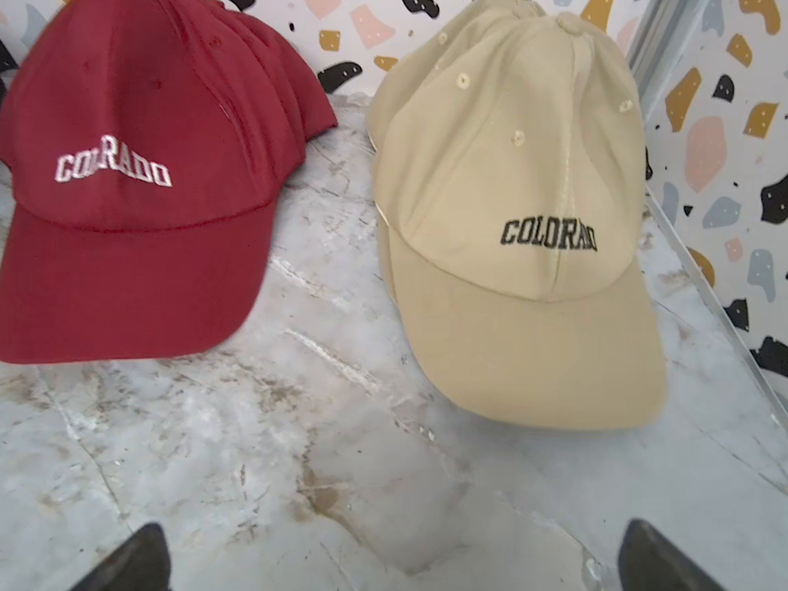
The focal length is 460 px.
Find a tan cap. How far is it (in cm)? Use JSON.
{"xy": [508, 138], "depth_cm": 28.4}
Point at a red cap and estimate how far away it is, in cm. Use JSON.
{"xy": [167, 107], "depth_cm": 28.4}
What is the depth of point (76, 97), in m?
0.276
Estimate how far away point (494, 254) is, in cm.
28.6
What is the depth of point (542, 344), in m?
0.271
